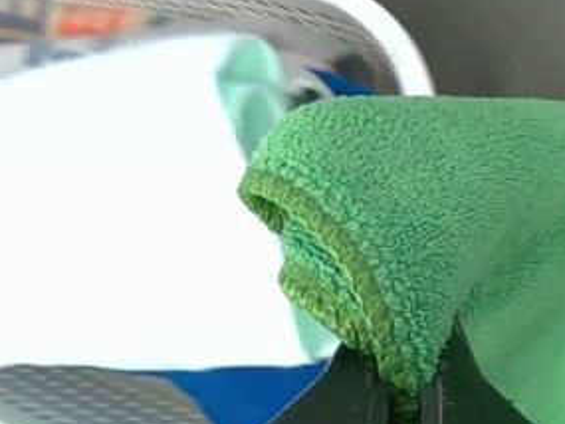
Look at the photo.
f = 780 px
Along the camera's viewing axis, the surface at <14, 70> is 14.3 in out.
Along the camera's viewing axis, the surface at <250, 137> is 10.6 in out.
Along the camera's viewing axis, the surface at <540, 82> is 14.1 in out.
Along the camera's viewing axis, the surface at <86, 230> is 12.6 in out.
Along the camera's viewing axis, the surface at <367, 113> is 5.0 in out.
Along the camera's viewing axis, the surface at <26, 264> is 13.5 in out.
